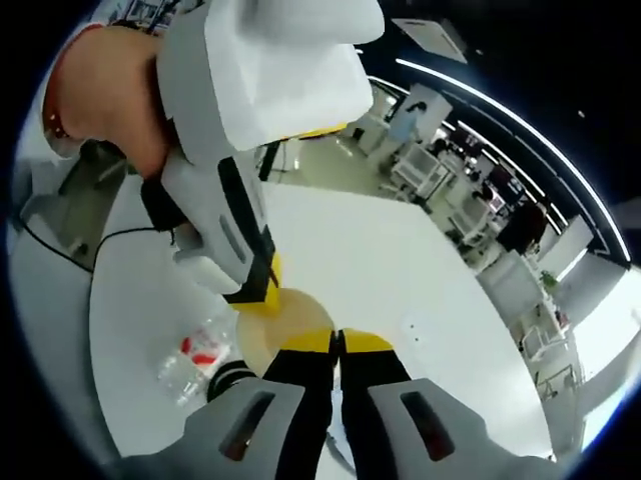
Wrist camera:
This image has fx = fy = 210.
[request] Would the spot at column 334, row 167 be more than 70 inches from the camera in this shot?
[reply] yep
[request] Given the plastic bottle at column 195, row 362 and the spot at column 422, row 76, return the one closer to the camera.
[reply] The plastic bottle at column 195, row 362, it seems.
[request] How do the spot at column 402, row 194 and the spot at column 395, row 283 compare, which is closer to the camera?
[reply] That would be the spot at column 395, row 283.
